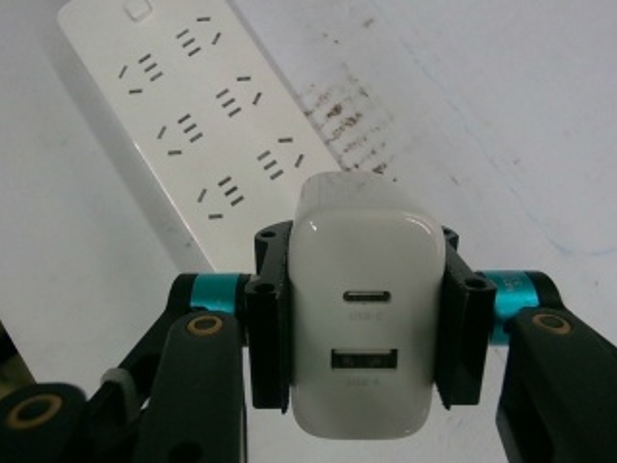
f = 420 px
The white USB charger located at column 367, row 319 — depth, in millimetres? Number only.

83

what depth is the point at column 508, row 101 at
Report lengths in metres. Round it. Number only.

0.25

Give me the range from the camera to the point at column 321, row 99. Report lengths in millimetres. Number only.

256

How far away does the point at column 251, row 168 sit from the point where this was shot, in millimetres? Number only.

225

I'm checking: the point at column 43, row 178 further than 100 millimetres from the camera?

yes

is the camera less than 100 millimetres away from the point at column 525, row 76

no

